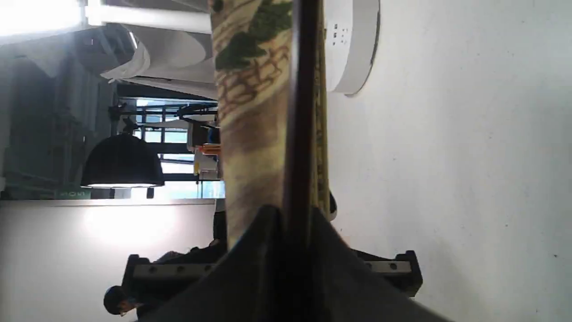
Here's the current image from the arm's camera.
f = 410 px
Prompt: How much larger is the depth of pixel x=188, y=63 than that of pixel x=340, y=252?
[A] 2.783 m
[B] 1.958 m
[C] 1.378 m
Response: [A] 2.783 m

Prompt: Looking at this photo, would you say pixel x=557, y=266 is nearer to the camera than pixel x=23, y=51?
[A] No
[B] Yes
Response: [B] Yes

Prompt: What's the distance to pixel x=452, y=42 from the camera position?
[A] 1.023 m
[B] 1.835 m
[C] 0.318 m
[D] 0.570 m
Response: [C] 0.318 m

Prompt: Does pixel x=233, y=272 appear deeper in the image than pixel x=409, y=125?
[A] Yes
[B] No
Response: [B] No

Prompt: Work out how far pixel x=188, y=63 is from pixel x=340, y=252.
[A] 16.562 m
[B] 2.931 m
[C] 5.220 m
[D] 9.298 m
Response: [B] 2.931 m

